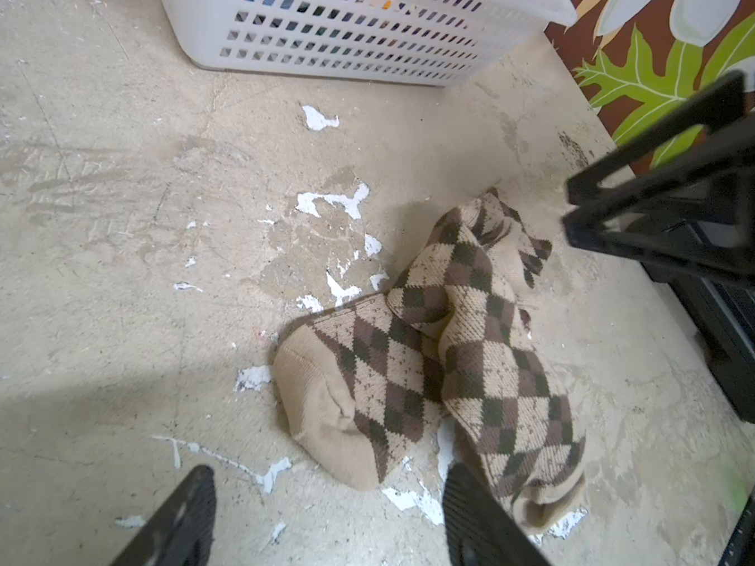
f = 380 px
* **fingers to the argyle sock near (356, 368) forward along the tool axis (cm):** 9.1
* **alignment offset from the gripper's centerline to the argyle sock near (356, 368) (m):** 0.011 right and 0.040 down
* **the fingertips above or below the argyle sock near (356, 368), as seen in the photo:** below
